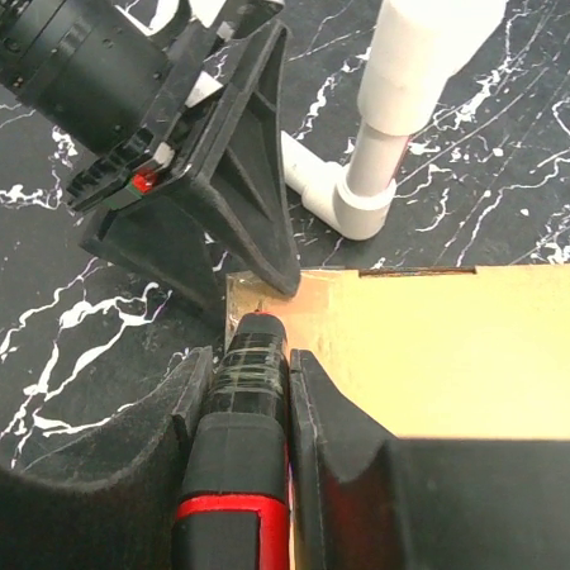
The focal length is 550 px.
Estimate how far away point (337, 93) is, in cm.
39.5
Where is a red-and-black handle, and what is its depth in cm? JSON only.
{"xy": [232, 519], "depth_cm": 8.7}
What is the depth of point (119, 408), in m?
0.308
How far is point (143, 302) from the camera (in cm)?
33.2
